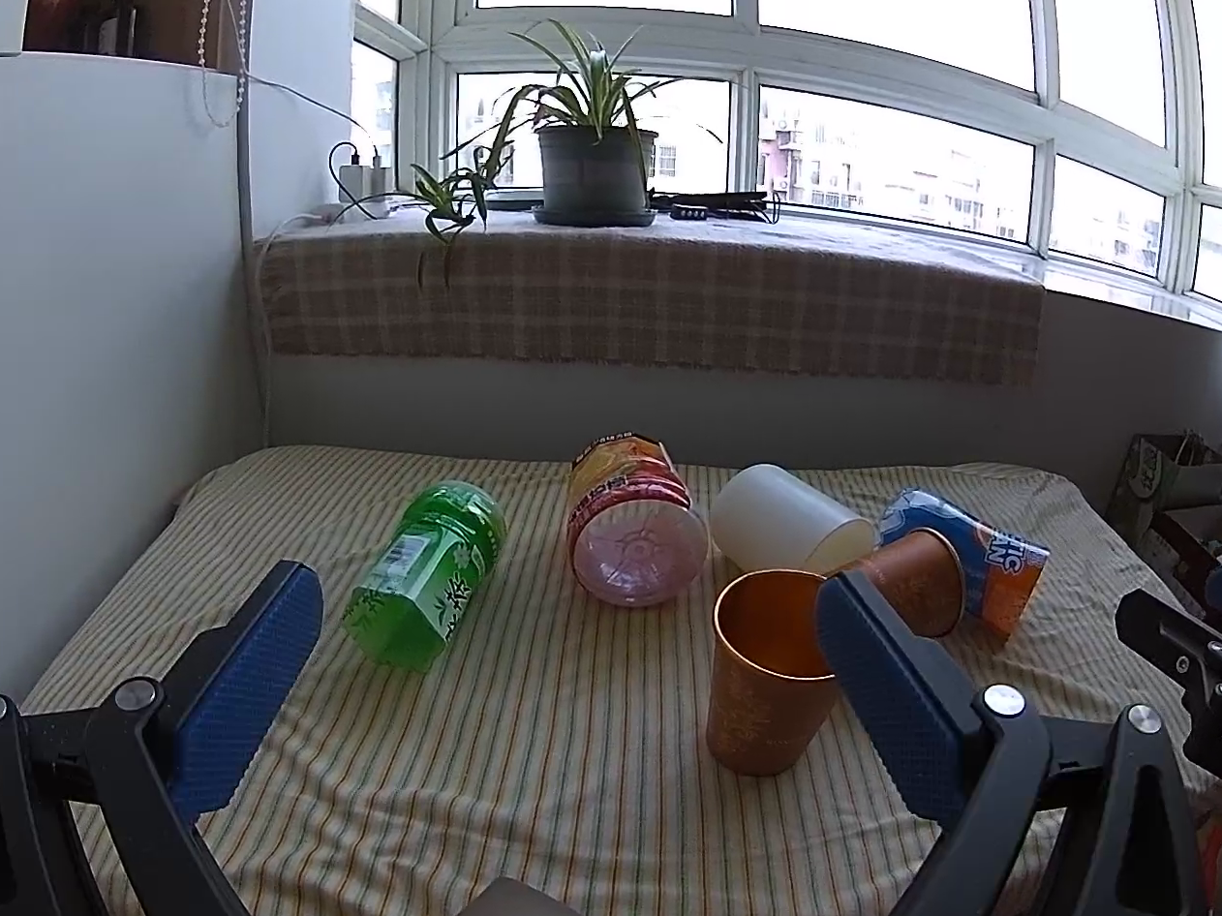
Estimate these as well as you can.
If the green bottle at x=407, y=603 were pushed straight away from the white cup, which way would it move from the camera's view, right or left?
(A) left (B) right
A
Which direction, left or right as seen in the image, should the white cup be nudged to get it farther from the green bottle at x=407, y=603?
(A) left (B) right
B
